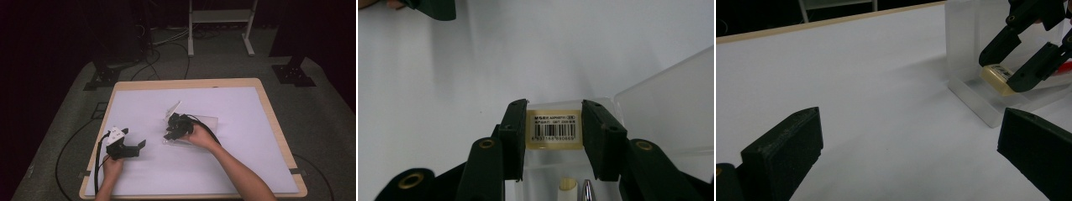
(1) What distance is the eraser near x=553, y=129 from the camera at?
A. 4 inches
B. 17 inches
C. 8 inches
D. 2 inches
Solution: A.
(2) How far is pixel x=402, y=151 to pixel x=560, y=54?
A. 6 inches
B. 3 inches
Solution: A.
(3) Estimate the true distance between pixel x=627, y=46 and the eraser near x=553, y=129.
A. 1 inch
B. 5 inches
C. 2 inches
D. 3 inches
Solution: B.
